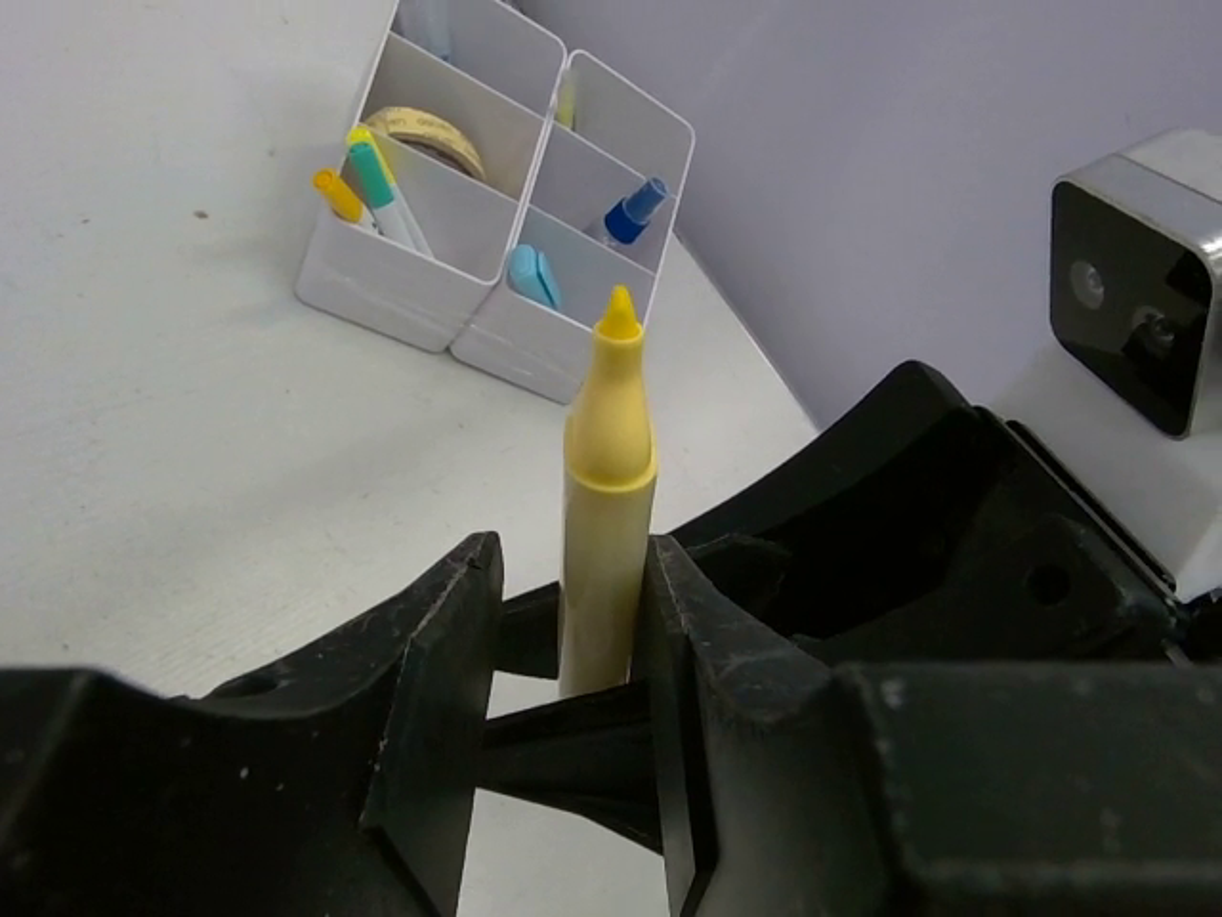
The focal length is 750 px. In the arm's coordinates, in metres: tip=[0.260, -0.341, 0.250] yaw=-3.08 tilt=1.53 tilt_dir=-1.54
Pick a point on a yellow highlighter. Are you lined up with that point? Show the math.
Yellow highlighter: at (608, 428)
Going straight down, the gripper lands at: (515, 591)
Offset right in the picture ~ -0.020 m, ignoring height (the point only appears right of the landing spot because of the viewpoint)
Offset up in the picture ~ -0.007 m, ignoring height (the point only appears above the landing spot because of the viewpoint)
Picture right, in the arm's axes = (cos(yaw), sin(yaw)) = (cos(-3.08), sin(-3.08)) = (-0.998, -0.062)
Picture up, in the arm's axes = (-sin(yaw), cos(yaw)) = (0.062, -0.998)
Move = offset right * picture right + offset up * picture up = -0.020 * (-0.998, -0.062) + (-0.007) * (0.062, -0.998) = (0.020, 0.008) m
Target = tip + move = (0.260, -0.341) + (0.020, 0.008) = (0.280, -0.333) m
Length of the move = sqrt(0.020**2 + 0.008**2) = 0.022 m
Lined up (within 0.02 m)? 0.022 >= 0.02, so no
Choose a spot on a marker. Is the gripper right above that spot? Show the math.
Marker: at (333, 190)
Going straight down, the gripper lands at: (515, 591)
Offset right in the picture ~ -0.057 m
Offset up in the picture ~ 0.234 m
Picture right, in the arm's axes = (cos(yaw), sin(yaw)) = (cos(-3.08), sin(-3.08)) = (-0.998, -0.062)
Picture up, in the arm's axes = (-sin(yaw), cos(yaw)) = (0.062, -0.998)
Move = offset right * picture right + offset up * picture up = -0.057 * (-0.998, -0.062) + 0.234 * (0.062, -0.998) = (0.071, -0.230) m
Target = tip + move = (0.260, -0.341) + (0.071, -0.230) = (0.331, -0.571) m
Length of the move = sqrt(0.071**2 + (-0.230)**2) = 0.241 m
Lined up (within 0.02 m)? 0.241 >= 0.02, so no
